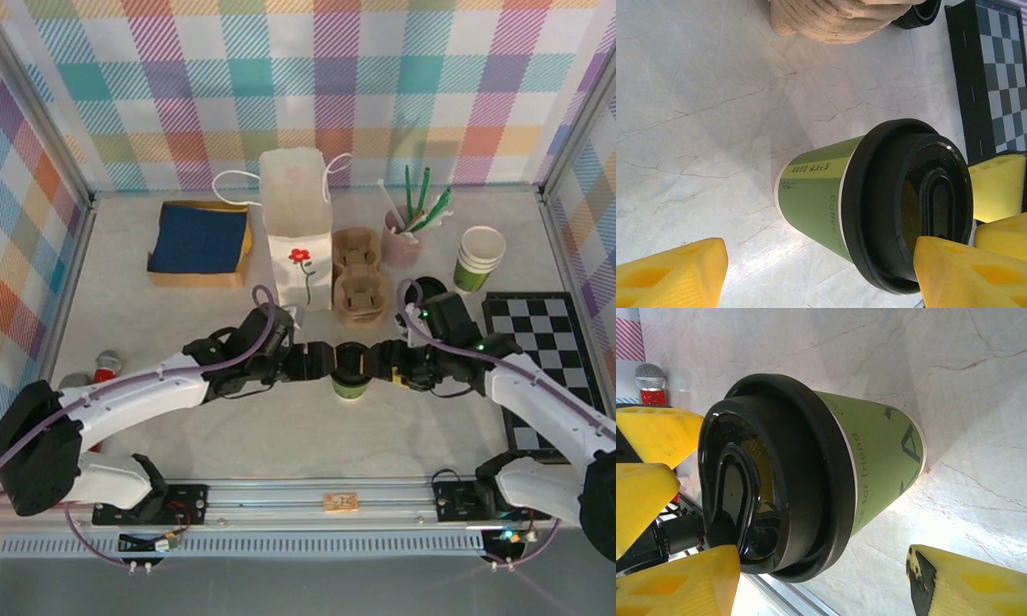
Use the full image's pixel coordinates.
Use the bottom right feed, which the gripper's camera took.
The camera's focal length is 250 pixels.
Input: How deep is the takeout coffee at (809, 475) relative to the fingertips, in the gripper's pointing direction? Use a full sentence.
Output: Along the gripper's pointing direction, the takeout coffee at (809, 475) lies ahead of the fingertips by 0.7 cm.
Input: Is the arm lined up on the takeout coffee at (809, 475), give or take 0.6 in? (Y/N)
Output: N
